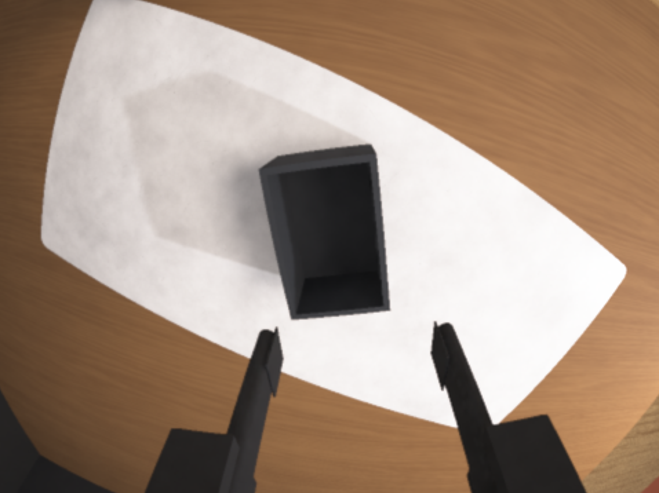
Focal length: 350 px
When you look at this photo, can you tell me which of the two, the point at (x=443, y=127) or the point at (x=153, y=289), is positioned farther away from the camera that took it?

point at (x=153, y=289)

Next: the point at (x=554, y=94) or the point at (x=36, y=412), which is closer to the camera?

point at (x=554, y=94)

Depth reading at the bin located at (x=328, y=230), in cm? Digits only.

30.9

